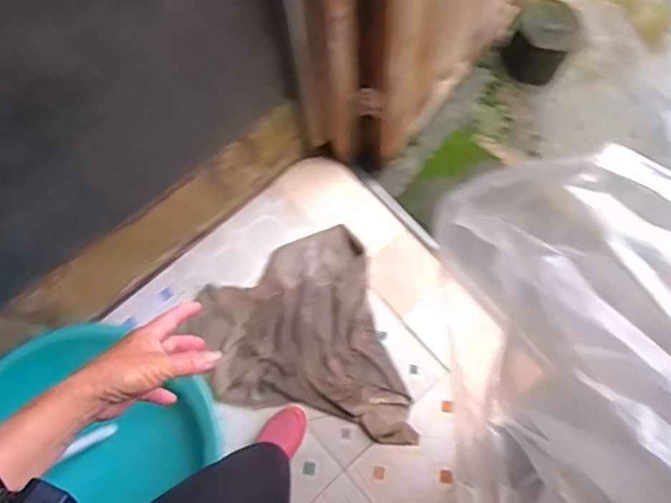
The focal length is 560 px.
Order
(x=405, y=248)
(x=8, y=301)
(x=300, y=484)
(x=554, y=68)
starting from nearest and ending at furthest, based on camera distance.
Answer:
(x=8, y=301) < (x=300, y=484) < (x=405, y=248) < (x=554, y=68)

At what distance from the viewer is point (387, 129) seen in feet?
4.167

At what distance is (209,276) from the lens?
4.328 feet

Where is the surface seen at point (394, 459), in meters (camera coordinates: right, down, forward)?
(0.123, 0.433, 1.158)

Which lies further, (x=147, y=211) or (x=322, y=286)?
(x=322, y=286)

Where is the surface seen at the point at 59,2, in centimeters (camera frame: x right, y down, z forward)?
(-30.1, -27.3, 64.0)

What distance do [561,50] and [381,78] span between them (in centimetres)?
76.9

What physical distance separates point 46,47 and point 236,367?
0.754 m

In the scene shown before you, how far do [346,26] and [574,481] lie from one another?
72.6 centimetres

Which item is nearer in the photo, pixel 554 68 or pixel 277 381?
pixel 277 381

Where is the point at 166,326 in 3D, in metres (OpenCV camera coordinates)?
(-0.158, 0.071, 0.539)

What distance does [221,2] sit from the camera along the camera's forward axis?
844 millimetres

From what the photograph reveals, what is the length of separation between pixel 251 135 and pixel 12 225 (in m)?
0.450

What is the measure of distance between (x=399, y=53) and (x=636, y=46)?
1016 mm

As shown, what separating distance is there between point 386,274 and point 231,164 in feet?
1.425

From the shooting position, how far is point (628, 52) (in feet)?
5.335

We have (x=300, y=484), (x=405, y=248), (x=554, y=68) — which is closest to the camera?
(x=300, y=484)

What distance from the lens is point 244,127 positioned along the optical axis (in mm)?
1103

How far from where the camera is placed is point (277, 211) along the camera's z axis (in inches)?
52.06

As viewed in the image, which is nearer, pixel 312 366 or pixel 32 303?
pixel 32 303

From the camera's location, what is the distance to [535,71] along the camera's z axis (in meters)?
1.606

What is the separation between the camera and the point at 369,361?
3.916 feet

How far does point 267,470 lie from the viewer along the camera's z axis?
2.397ft
